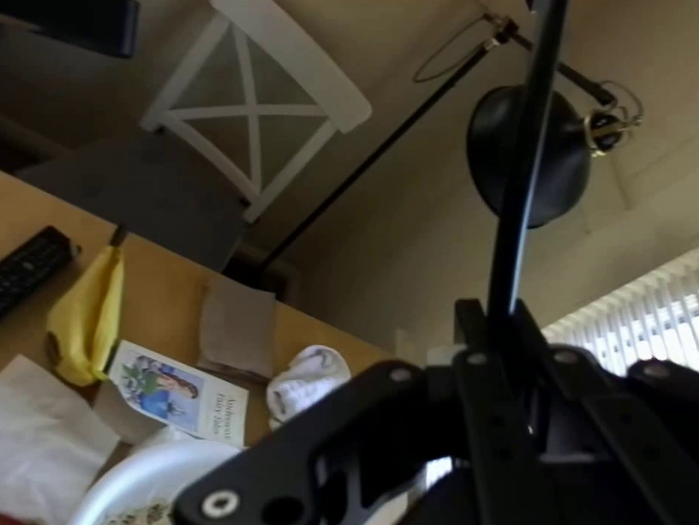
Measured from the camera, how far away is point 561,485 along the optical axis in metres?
0.09

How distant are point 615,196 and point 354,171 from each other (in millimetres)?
859

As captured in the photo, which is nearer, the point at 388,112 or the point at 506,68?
the point at 506,68

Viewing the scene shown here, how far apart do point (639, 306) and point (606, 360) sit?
105 mm

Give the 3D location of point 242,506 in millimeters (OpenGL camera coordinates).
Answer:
(-16, -37, -85)

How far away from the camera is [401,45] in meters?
1.42

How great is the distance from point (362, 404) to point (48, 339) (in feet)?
2.39

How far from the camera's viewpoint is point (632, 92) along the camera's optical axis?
106.4 cm

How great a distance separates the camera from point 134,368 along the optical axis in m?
0.77

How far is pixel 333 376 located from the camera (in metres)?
0.96

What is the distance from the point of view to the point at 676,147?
91.0 centimetres

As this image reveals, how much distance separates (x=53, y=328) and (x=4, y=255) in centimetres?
13.5

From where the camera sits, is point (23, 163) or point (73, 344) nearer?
point (73, 344)

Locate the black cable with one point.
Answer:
[519,182]

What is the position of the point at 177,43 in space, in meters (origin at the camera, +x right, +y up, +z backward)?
(-0.445, 0.570, -1.477)

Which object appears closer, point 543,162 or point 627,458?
point 627,458

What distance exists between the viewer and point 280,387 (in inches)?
34.49

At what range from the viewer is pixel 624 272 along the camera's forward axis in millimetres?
890
